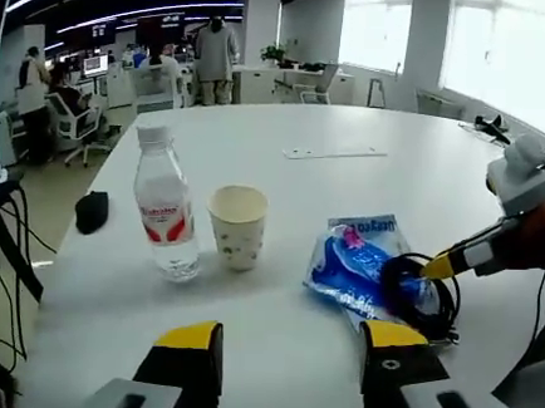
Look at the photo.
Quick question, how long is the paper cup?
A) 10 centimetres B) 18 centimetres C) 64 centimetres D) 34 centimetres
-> A)
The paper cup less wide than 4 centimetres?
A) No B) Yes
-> A)
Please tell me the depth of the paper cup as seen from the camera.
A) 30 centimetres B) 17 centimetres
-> A)
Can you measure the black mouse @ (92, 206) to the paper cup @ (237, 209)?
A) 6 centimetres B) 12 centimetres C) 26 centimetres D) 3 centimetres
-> C)
